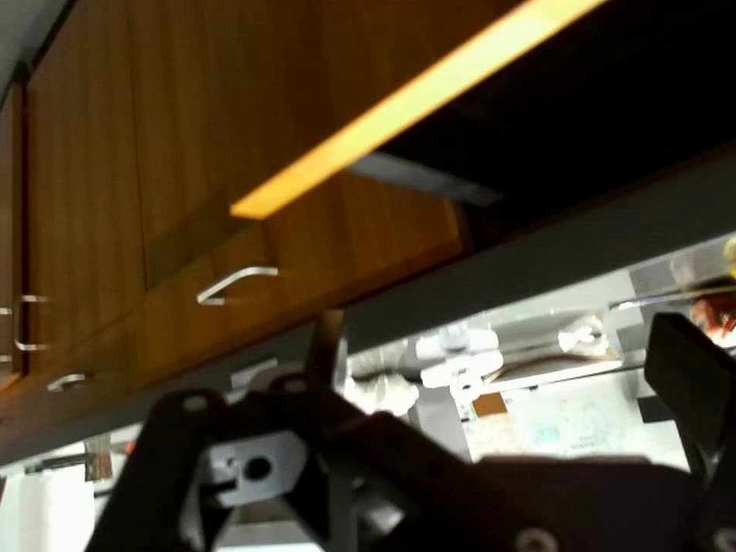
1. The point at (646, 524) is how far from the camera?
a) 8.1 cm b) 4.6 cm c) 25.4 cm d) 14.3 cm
a
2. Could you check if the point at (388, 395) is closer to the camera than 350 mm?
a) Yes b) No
b
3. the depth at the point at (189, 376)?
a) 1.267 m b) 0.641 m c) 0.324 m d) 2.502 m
b
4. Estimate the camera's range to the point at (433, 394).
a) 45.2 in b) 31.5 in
b
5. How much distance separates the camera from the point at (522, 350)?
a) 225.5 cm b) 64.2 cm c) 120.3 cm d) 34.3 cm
b
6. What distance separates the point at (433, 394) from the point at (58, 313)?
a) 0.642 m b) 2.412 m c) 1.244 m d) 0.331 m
a
